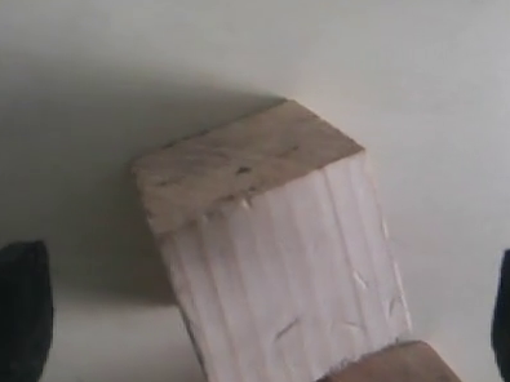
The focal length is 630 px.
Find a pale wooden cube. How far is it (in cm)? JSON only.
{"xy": [265, 213], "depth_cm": 13.5}
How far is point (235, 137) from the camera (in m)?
0.167
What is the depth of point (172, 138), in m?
0.175
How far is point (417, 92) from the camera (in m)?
0.196
